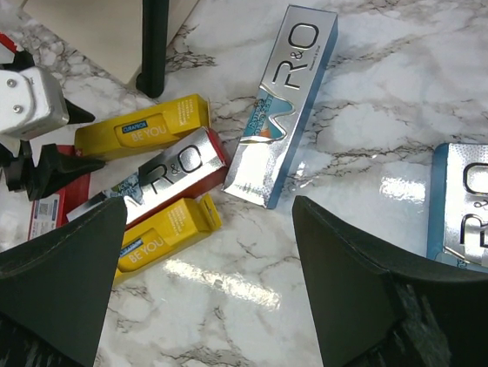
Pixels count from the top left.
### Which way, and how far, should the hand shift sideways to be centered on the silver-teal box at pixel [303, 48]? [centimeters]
Roughly 8.1 cm to the right for the silver-teal box at pixel [303, 48].

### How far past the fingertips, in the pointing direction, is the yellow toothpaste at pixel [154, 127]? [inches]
Roughly 7.2 in ahead of the tips.

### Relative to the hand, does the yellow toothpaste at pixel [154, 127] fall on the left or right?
My answer: left.

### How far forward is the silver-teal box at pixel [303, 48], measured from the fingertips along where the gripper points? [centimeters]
It's 19.3 cm.

